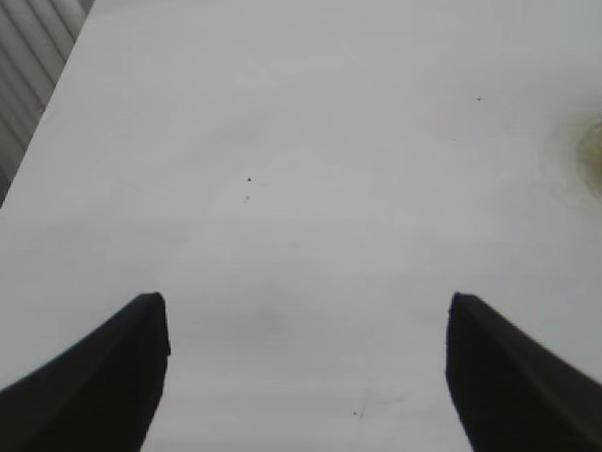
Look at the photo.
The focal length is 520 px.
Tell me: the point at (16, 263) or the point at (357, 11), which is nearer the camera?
the point at (16, 263)
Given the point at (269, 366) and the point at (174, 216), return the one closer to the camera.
The point at (269, 366) is the nearer one.
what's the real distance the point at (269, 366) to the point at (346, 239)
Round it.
Close to 11 cm.
